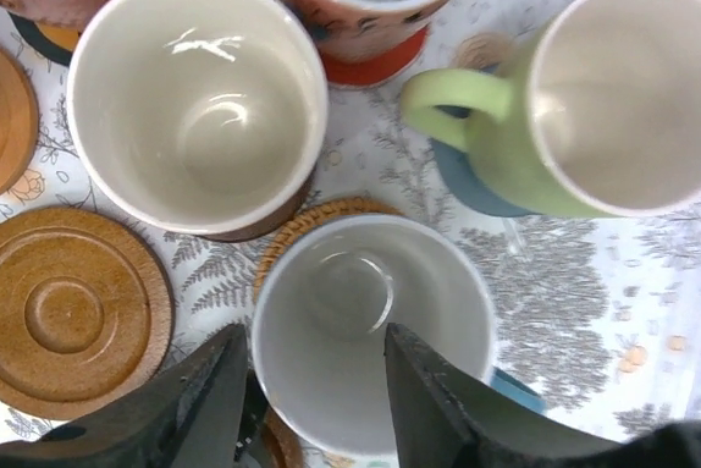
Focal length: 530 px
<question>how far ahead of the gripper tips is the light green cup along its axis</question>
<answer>13.2 centimetres.</answer>
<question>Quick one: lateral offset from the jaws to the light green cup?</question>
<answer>Right by 13.9 centimetres.</answer>
